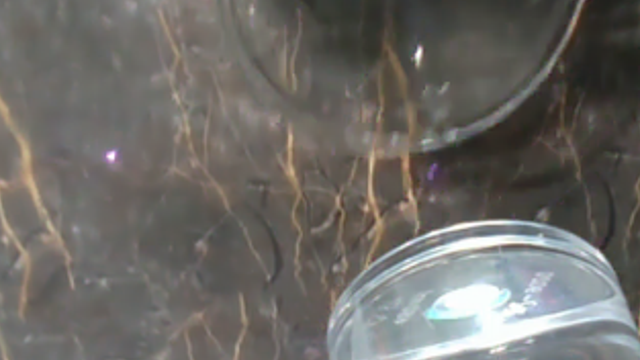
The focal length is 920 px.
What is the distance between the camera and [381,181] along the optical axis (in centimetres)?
37.9

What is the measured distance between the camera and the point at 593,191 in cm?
39.2

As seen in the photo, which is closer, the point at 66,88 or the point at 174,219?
the point at 66,88

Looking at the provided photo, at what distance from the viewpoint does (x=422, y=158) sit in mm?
374

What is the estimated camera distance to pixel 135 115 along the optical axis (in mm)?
352

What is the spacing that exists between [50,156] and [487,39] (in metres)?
0.172

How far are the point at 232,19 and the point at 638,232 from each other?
0.205 meters

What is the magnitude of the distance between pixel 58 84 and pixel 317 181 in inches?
4.18

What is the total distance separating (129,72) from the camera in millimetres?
341

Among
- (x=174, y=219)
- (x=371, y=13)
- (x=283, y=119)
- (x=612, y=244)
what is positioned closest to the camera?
(x=371, y=13)

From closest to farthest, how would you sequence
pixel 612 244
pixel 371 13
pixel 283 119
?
pixel 371 13 → pixel 283 119 → pixel 612 244

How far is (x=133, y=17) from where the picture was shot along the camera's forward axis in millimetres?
329

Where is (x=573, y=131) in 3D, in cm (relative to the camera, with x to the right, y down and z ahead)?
(10.3, -1.9, 37.3)

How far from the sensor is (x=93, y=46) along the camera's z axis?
1.095 feet

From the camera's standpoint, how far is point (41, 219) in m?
0.376

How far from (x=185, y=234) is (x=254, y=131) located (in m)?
0.058

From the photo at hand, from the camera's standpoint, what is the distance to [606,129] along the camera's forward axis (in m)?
0.373

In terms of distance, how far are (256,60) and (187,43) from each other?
26 millimetres

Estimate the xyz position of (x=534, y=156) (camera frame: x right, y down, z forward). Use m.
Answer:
(0.088, -0.010, 0.378)

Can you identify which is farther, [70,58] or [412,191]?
[412,191]

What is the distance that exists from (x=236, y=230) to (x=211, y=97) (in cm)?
6.5

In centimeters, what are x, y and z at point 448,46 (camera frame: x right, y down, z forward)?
(4.8, -5.0, 34.5)

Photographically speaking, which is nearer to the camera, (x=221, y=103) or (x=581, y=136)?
(x=221, y=103)
